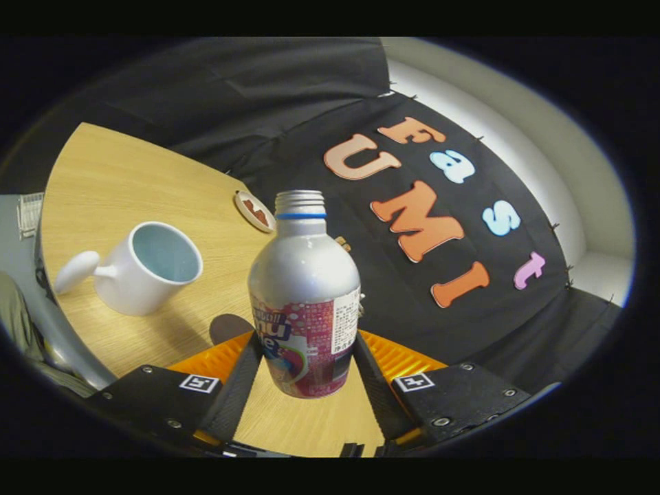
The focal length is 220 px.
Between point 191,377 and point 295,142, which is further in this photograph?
point 295,142

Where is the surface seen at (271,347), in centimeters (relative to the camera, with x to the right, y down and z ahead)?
(-3.4, 6.9, 11.7)

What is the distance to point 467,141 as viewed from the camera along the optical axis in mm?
956

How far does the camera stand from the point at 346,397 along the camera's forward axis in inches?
16.32

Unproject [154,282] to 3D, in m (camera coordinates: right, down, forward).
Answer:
(-0.133, 0.031, 0.128)

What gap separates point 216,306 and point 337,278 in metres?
0.265

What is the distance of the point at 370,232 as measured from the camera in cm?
92.3

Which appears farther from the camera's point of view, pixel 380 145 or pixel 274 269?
pixel 380 145

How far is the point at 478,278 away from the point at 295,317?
997 millimetres

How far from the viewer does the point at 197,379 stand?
6.4 centimetres

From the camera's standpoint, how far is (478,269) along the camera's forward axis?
0.819 m

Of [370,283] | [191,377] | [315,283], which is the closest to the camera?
[191,377]

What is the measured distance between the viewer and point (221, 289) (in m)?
0.335

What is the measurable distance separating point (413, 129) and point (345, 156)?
0.475 meters

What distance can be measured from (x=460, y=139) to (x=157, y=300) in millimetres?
1467

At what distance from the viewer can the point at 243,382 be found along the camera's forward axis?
3.34 inches

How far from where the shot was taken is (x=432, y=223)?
89.5 cm

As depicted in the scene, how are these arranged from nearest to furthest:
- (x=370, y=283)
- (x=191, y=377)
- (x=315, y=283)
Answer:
(x=191, y=377), (x=315, y=283), (x=370, y=283)

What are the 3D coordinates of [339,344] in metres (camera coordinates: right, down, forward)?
(0.007, 0.066, 0.121)

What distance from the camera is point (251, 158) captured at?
1.025 meters

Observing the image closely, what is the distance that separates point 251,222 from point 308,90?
0.850m

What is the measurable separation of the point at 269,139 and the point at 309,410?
1267 mm

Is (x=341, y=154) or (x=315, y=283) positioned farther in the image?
(x=341, y=154)
